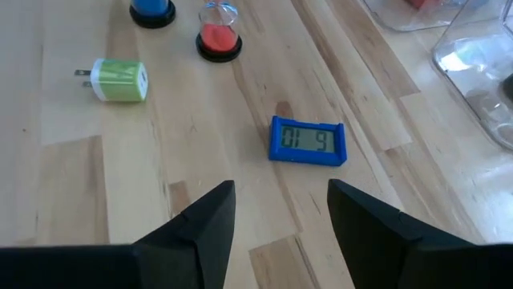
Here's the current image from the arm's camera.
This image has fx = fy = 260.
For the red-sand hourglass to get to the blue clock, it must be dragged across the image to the right.
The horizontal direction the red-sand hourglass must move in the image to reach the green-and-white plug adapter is left.
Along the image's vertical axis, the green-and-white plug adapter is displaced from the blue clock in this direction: up.
